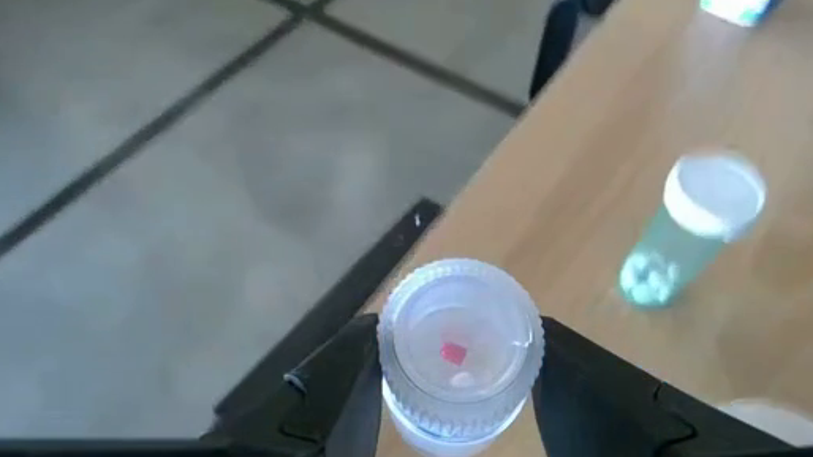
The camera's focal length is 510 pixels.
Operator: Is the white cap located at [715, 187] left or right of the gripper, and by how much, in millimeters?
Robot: Right 77 mm.
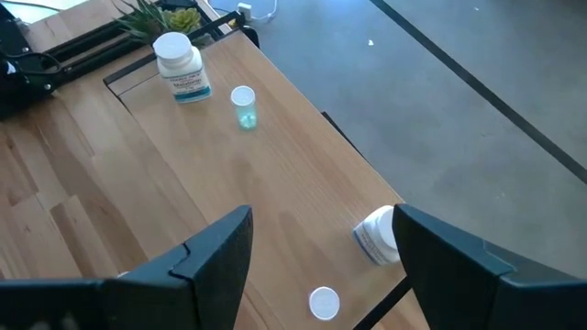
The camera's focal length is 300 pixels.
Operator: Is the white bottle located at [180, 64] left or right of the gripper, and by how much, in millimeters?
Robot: Left 144 mm.
